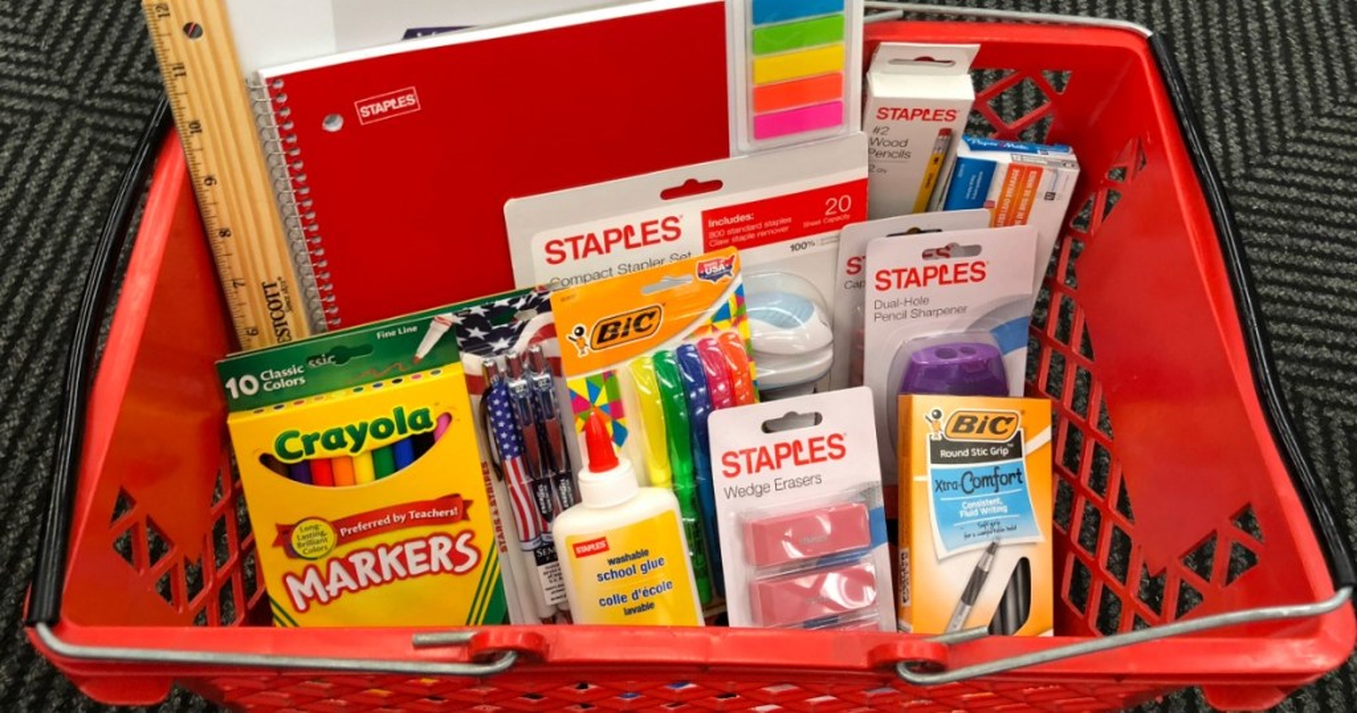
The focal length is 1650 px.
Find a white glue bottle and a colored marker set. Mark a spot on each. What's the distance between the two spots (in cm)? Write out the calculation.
White glue bottle: at (624, 546), depth ≈ 82.4 cm
Colored marker set: at (363, 480), depth ≈ 85.9 cm
Offset across the image ≈ 14.0 cm
Depth offset = 85.9 − 82.4 = 3.5 cm
Distance = √(offset across the image² + depth offset²) = √(14.0² + 3.5²) = 14.4 cm
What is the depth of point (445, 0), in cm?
83.0
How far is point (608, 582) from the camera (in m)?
0.82
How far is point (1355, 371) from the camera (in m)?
1.21
